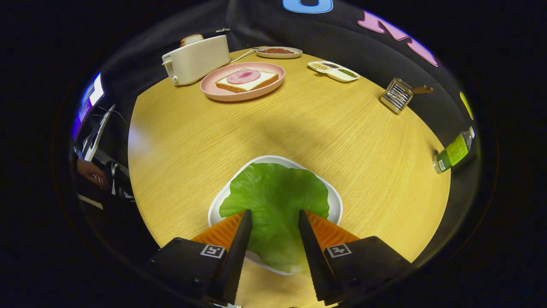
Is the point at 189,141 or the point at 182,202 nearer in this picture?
the point at 182,202

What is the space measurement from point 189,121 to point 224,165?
14.2 cm

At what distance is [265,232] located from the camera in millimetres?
129

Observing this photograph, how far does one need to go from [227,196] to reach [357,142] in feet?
0.714

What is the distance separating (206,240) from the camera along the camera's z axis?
0.080 meters

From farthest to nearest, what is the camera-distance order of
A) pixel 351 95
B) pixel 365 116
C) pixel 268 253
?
pixel 351 95, pixel 365 116, pixel 268 253

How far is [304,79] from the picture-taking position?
1.032ft

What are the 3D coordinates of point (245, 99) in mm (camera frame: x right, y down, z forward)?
(-65, -139, 256)

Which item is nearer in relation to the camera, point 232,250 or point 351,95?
point 232,250

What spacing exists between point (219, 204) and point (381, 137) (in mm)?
296

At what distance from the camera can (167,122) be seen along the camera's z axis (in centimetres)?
22.9

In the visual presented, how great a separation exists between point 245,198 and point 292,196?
2.06 inches

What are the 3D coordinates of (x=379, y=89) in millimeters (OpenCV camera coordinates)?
(347, -273, 316)

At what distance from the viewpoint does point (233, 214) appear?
0.458ft

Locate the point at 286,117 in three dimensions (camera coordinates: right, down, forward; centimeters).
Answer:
(1.7, -8.5, 23.5)

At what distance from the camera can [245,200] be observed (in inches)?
5.80

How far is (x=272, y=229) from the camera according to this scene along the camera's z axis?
5.15 inches

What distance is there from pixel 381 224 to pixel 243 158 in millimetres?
230

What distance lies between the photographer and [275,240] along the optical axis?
0.124 metres

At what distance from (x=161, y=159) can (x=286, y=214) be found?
22.9 cm

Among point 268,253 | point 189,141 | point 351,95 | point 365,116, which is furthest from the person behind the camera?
point 351,95

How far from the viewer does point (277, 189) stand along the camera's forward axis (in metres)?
0.153
